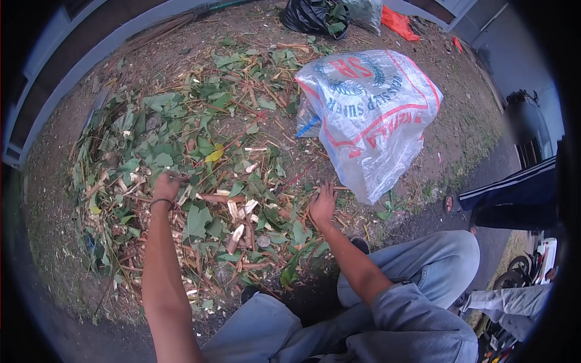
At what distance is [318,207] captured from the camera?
59.0cm

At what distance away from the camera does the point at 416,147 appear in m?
0.52

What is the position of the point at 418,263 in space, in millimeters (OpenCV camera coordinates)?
(252, 154, 261)

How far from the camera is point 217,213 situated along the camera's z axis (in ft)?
1.86

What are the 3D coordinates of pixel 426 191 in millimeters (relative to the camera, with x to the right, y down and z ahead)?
(719, 43, 753)

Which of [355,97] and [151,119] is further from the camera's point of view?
[151,119]

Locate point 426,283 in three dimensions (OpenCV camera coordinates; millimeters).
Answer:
(254, 183, 227)

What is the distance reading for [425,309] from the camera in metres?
0.16

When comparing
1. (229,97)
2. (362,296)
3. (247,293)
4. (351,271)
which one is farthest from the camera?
(229,97)

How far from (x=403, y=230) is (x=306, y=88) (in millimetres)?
685

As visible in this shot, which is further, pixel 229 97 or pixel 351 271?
pixel 229 97

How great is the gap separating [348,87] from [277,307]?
629mm

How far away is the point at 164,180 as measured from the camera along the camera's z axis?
15.65 inches

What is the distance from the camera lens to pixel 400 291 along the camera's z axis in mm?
235

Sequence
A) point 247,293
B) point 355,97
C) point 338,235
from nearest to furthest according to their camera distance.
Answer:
point 355,97, point 338,235, point 247,293

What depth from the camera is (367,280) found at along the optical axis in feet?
1.06

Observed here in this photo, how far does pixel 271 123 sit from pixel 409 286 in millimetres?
679

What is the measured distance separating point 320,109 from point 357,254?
1.270ft

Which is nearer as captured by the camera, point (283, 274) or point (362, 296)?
point (362, 296)

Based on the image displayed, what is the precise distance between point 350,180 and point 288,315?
0.45 m

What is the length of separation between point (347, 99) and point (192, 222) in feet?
1.85

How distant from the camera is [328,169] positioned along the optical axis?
27.23 inches

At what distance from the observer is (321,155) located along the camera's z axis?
69.2cm
